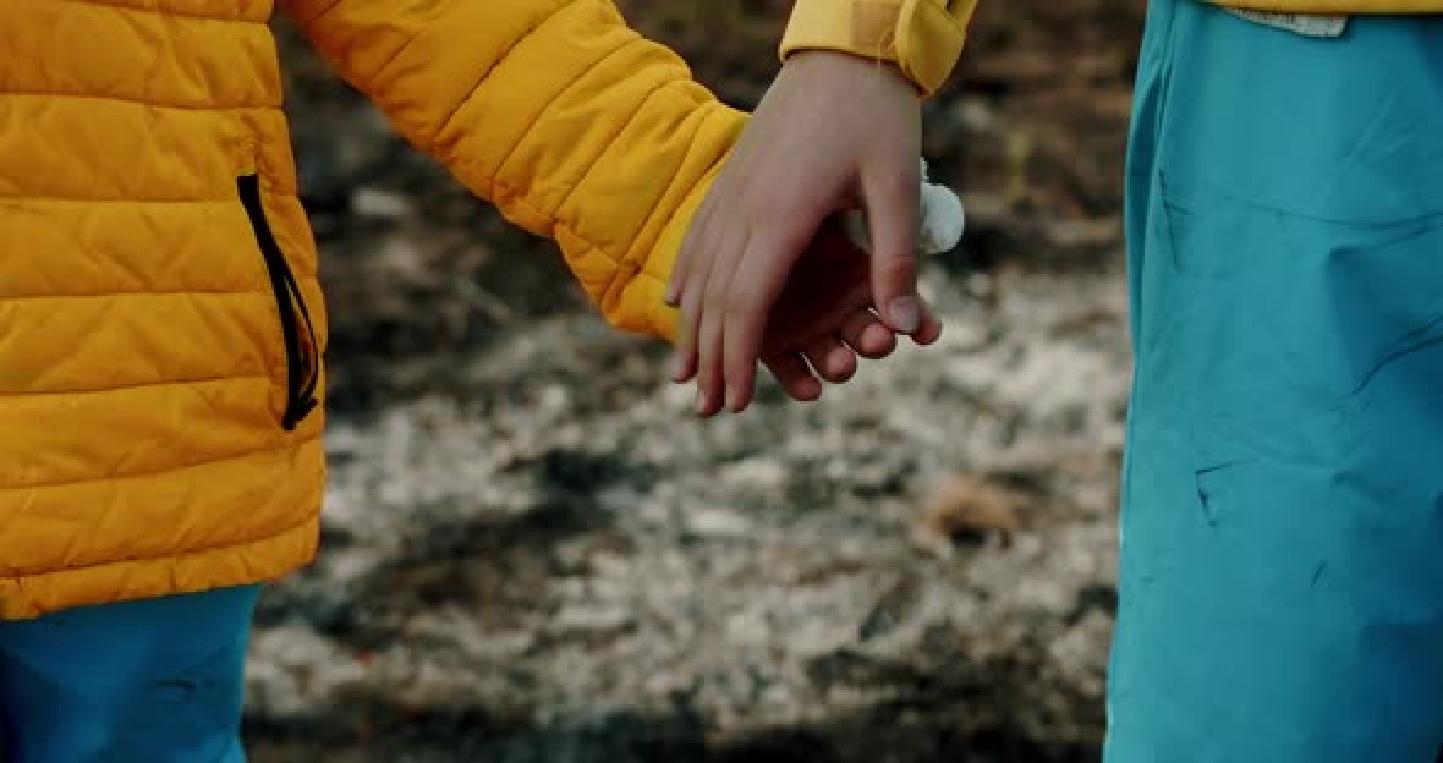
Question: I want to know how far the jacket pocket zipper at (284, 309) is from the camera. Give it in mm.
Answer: Its depth is about 1305 millimeters.

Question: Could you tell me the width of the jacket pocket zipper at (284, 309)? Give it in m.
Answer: My estimate is 0.012 meters.

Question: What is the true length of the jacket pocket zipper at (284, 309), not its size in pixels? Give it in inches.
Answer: close to 4.1 inches

